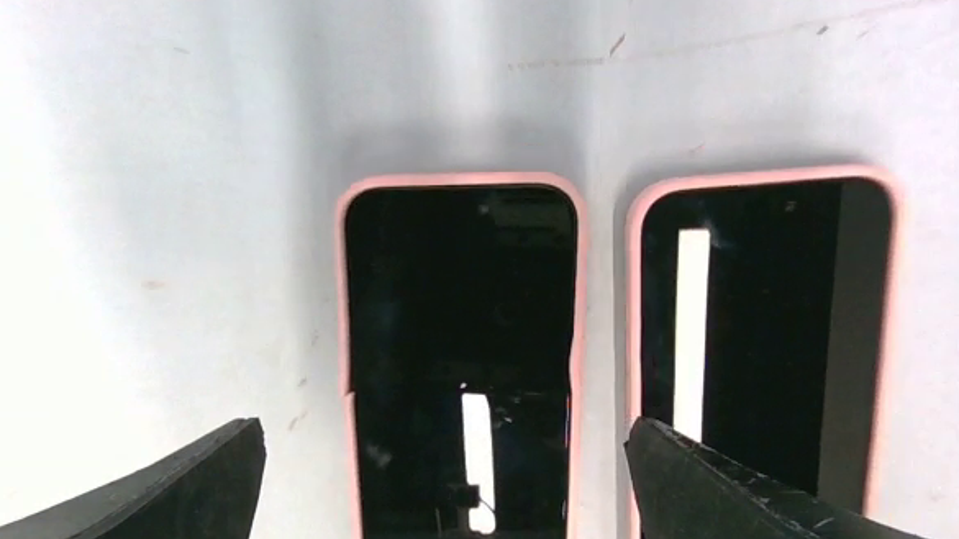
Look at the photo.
how far is the pink case at (448, 179) in front of gripper along the direction its pointing
Give it in centimeters.
=> approx. 7.7cm
how far is the phone at (761, 277) in front of gripper along the direction its pointing
Give it in centimeters.
=> approx. 5.5cm
Q: lateral offset of the phone at (761, 277) from the end effector's fingertips. Give it in centimeters.
=> right: 9.2cm
